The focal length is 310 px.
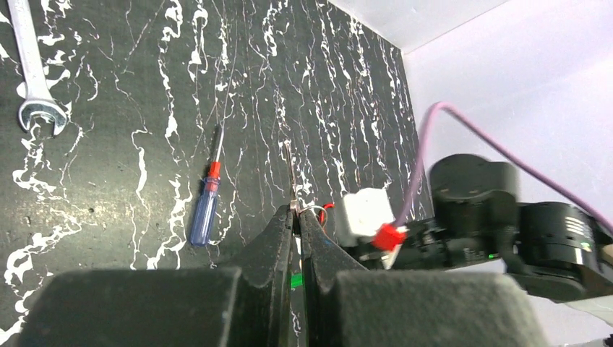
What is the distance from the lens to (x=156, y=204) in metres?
0.341

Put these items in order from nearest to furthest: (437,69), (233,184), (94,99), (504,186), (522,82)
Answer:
(504,186) < (94,99) < (233,184) < (522,82) < (437,69)

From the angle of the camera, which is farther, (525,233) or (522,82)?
(522,82)

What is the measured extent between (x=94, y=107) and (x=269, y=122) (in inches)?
9.34

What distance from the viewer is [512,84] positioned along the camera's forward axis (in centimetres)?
77.3

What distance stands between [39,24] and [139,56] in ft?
0.296

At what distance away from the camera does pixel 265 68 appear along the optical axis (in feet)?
1.668

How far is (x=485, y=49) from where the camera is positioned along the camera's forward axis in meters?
0.817

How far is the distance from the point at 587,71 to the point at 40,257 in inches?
39.14

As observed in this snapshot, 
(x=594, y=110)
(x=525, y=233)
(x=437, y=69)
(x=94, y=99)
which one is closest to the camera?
(x=525, y=233)

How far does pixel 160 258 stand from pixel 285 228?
27.4 cm

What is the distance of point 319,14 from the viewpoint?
661 millimetres

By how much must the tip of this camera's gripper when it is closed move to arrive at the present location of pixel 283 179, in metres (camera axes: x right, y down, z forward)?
(-0.024, -0.013, 0.336)

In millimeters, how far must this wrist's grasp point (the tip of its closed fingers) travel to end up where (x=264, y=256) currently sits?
63

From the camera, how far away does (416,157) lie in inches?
33.78

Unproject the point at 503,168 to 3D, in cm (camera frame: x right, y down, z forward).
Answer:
(17.4, -0.7, 26.6)

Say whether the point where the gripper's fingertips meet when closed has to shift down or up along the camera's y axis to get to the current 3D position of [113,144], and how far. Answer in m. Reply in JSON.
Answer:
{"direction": "up", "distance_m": 0.051}

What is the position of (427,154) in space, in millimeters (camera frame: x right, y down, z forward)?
(371, -65, 913)

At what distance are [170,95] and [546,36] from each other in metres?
0.851

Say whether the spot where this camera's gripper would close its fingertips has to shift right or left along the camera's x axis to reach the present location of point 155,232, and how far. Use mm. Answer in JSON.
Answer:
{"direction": "left", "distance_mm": 154}

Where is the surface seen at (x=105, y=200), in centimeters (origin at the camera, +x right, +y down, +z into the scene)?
(-19.3, 2.4, 30.7)

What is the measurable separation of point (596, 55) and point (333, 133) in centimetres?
60.7

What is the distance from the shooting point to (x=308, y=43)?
0.608 metres

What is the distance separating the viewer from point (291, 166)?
0.493 m

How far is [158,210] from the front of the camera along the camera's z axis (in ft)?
1.122

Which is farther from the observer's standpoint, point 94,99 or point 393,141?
point 393,141

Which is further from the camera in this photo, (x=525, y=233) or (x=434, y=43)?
(x=434, y=43)
